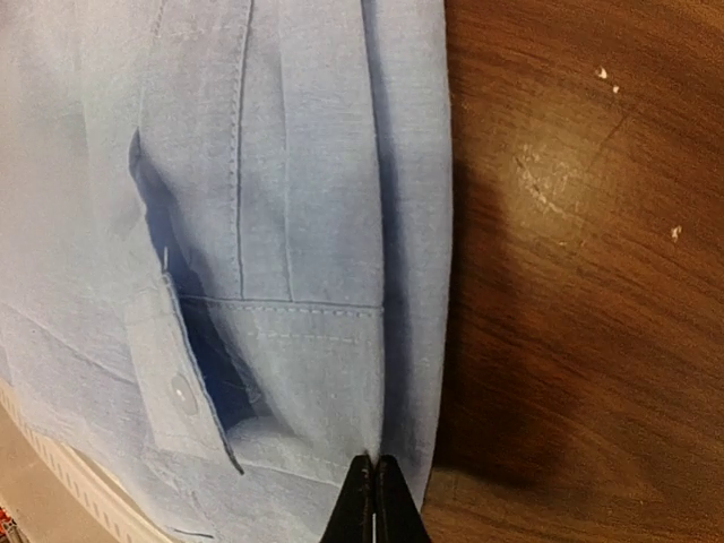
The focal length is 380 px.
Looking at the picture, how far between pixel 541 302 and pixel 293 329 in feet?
0.206

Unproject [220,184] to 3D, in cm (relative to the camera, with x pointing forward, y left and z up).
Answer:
(9.7, 4.0, 2.3)

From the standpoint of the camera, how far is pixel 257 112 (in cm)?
9.1

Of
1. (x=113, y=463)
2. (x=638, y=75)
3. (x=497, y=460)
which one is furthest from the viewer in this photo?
(x=113, y=463)

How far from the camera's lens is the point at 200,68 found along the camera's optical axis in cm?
9.3

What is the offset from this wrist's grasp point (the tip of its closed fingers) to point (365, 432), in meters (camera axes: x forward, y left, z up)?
(0.003, 0.002, 0.012)

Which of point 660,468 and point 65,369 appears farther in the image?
point 65,369

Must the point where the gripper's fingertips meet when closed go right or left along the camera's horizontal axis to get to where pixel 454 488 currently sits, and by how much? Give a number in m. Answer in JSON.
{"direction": "right", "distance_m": 0.024}

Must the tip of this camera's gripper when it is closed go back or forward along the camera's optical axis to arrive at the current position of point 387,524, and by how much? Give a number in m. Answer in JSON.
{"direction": "back", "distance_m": 0.030}

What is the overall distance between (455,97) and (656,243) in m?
0.062

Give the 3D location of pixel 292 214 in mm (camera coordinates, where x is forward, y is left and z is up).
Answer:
(92, 18, 13)

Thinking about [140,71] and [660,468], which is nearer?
[660,468]

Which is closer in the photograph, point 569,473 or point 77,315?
point 569,473

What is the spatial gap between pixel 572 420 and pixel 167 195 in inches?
5.22

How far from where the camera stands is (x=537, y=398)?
90mm

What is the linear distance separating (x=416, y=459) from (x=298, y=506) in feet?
0.145

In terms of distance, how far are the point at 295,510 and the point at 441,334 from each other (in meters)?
0.078

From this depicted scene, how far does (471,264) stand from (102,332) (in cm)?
14.0

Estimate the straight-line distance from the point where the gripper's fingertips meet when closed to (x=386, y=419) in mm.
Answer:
16

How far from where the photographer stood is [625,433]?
83mm

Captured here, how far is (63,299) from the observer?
13.5cm

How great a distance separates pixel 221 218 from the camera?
9.8cm

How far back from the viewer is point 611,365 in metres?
0.083

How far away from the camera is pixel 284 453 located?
105mm

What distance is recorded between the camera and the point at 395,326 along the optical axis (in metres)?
0.091

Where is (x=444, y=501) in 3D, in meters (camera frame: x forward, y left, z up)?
(0.102, -0.024, -0.072)

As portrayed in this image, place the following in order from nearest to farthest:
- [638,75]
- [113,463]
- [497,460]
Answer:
1. [638,75]
2. [497,460]
3. [113,463]
